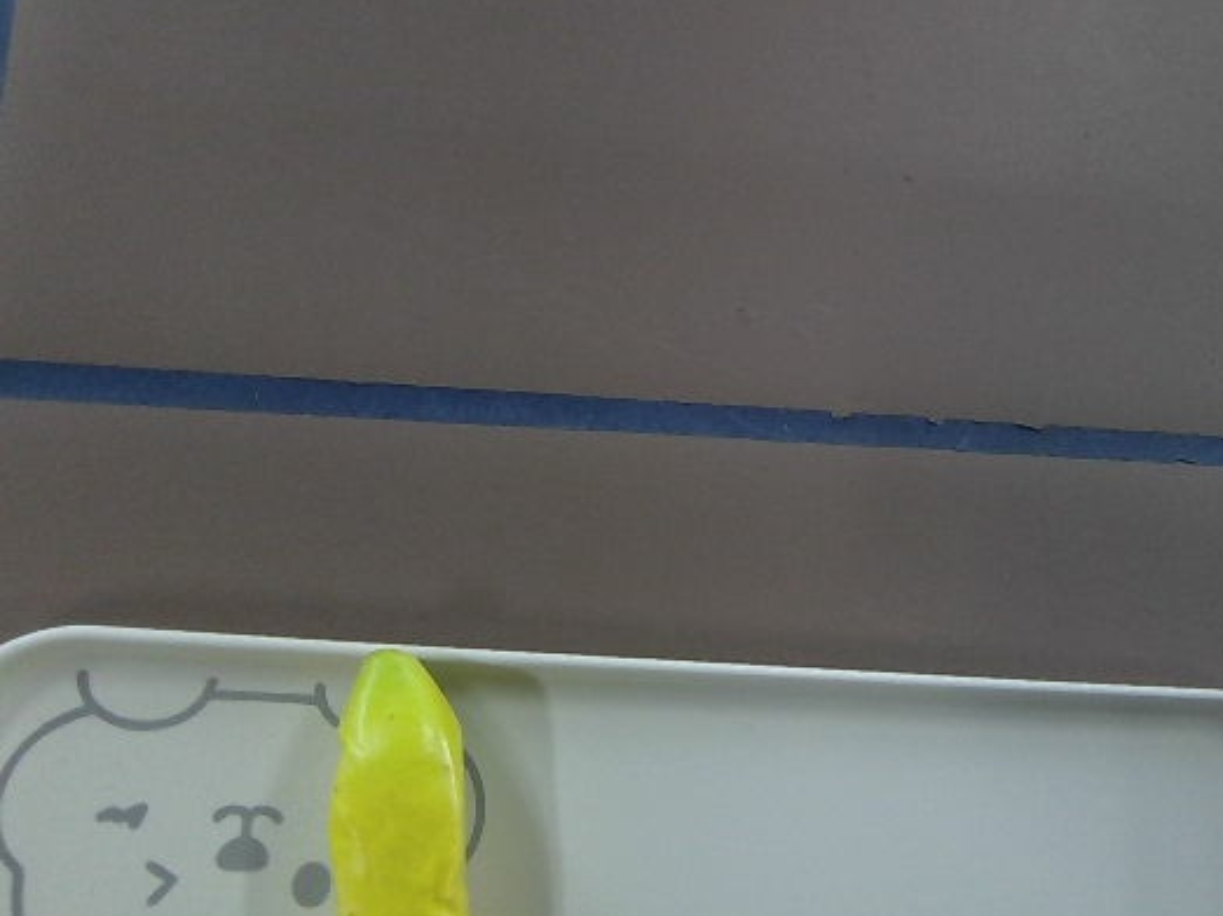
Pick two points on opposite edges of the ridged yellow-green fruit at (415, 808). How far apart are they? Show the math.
Physical span ≈ 3.0 cm
Edges: (332, 812), (465, 807)
Span in pixels = √((465 − 332)² + (812 − 807)²) = 133 px
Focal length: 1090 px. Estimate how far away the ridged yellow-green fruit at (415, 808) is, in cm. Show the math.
Depth = focal length × physical span / span in pixels = 1090 × 3.0 / 133 = 24.6 cm
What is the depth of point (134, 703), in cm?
26.9
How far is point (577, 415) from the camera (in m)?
0.310
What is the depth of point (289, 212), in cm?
30.0
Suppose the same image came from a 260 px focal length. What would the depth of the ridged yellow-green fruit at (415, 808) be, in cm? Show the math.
Depth = focal length × physical span / span in pixels = 260 × 3.0 / 133 = 5.9 cm
